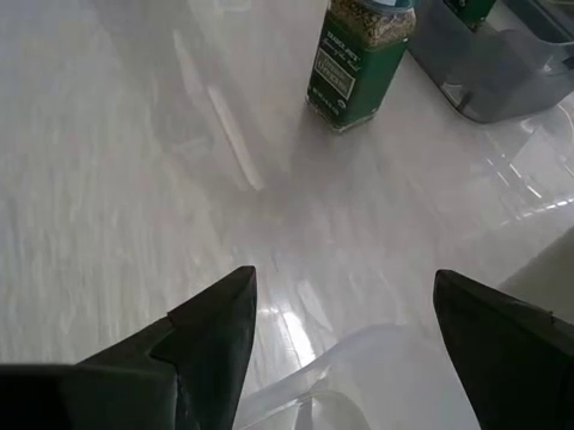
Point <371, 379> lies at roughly 197mm from the camera.
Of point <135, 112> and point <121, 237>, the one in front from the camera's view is point <121, 237>.
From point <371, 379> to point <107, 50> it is 287mm.
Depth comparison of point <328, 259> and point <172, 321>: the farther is point <328, 259>.
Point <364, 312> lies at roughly 215mm from the camera.
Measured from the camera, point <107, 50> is 293mm away.
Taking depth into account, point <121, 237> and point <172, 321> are 161mm apart.
